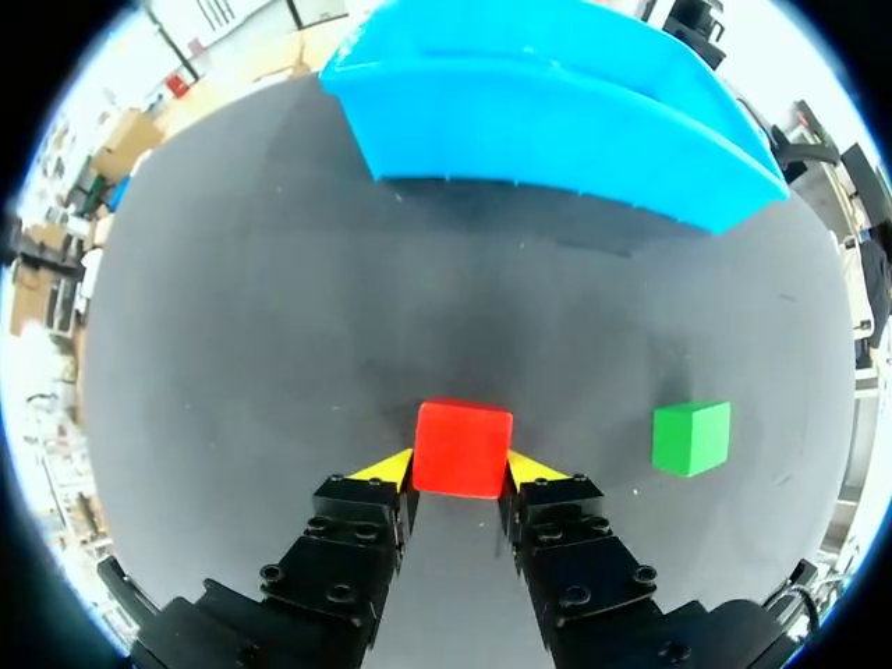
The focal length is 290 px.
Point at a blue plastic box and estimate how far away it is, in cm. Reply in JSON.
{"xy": [605, 112], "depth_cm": 7.3}
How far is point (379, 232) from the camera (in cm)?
12.7
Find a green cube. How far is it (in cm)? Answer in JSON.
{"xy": [691, 432], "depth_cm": 8.9}
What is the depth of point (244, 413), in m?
0.12
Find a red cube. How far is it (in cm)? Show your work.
Location: (463, 438)
Edges: (415, 443), (507, 454)
Size in the image = sqrt((507 - 415)^2 + (454 - 443)^2) = 93 px
Actual size: about 2.9 cm
Depth = focal length * actual size / size in the image = 290 * 2.9 / 93 = 9.0 cm
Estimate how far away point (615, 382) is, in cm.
12.0
